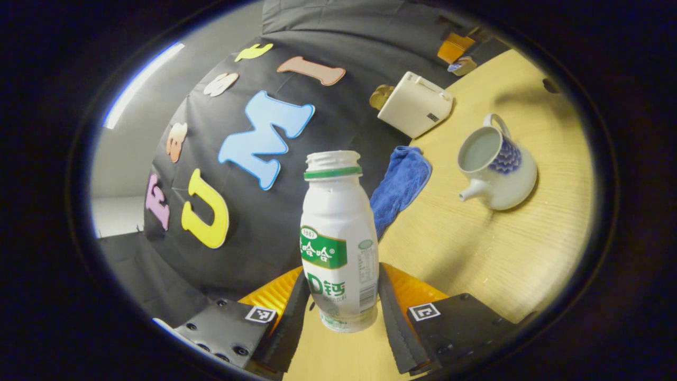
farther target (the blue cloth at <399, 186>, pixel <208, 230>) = Pixel <208, 230>.
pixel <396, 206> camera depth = 398 millimetres.
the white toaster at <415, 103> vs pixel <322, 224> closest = Pixel <322, 224>.
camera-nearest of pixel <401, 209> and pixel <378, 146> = Pixel <401, 209>.
